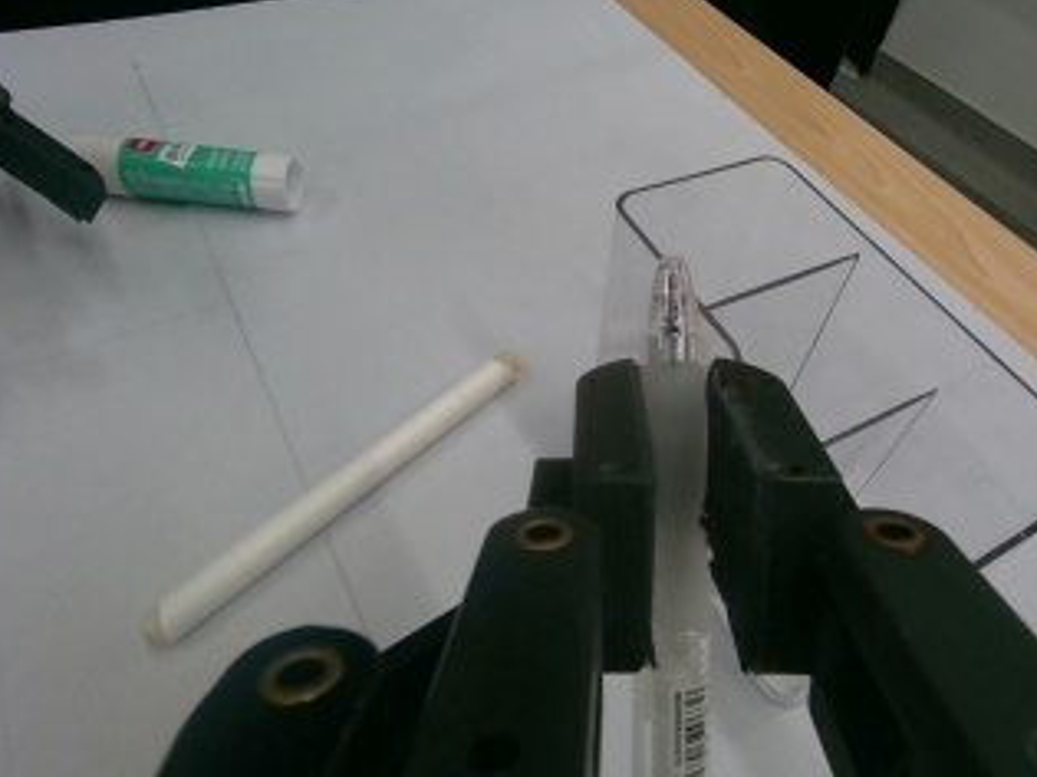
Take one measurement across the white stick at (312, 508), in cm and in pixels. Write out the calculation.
Real size: about 14.4 cm
Edges: (148, 635), (511, 356)
Apparent size = sqrt((511 - 148)^2 + (635 - 356)^2) = 458 px
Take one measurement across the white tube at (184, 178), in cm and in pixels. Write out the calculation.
Real size: about 2.2 cm
Edges: (183, 198), (188, 146)
Apparent size = sqrt((188 - 183)^2 + (198 - 146)^2) = 52 px
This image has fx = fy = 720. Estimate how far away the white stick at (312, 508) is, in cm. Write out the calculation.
Distance = focal length * real size / apparent size = 720 * 14.4 / 458 = 22.6 cm
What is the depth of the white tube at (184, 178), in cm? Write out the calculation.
Distance = focal length * real size / apparent size = 720 * 2.2 / 52 = 30.5 cm
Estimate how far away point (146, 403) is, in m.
0.26
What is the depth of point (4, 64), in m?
0.37
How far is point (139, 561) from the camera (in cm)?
22.3
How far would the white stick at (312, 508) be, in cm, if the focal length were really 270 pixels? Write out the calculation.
Distance = focal length * real size / apparent size = 270 * 14.4 / 458 = 8.5 cm
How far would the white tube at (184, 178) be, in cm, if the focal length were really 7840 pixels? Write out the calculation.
Distance = focal length * real size / apparent size = 7840 * 2.2 / 52 = 331.7 cm
